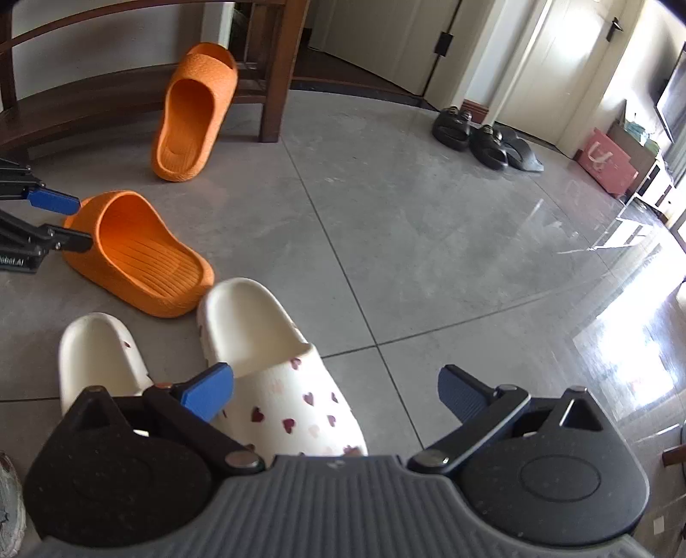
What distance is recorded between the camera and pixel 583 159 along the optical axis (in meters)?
1.38

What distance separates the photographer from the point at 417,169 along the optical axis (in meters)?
0.64

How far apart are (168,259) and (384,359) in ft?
0.84

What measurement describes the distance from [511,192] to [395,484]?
870mm

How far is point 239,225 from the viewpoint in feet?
1.34

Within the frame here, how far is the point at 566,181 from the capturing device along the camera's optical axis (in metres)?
1.05

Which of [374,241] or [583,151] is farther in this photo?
[583,151]

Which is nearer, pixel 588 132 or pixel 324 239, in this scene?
pixel 324 239

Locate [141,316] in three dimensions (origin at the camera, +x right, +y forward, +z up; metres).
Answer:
(-0.208, 0.291, -0.029)

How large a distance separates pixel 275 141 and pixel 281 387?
1.617 ft

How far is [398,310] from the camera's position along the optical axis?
38.6cm

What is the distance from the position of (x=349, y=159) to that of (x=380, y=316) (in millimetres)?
359

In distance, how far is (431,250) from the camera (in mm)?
477

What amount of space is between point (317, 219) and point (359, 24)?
1.22 metres

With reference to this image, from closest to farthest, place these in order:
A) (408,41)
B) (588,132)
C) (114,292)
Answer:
(114,292)
(408,41)
(588,132)

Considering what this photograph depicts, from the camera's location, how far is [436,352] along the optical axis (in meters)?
0.36

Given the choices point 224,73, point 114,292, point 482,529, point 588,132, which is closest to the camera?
point 482,529

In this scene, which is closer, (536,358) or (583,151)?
(536,358)

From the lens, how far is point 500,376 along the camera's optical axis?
0.36 m

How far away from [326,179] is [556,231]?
2.018 feet

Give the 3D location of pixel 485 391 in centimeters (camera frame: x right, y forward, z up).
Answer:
(4.6, 8.8, -3.2)

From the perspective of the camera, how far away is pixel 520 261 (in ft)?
1.76

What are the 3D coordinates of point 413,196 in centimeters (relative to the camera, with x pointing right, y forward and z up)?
(13.7, 56.2, 17.1)
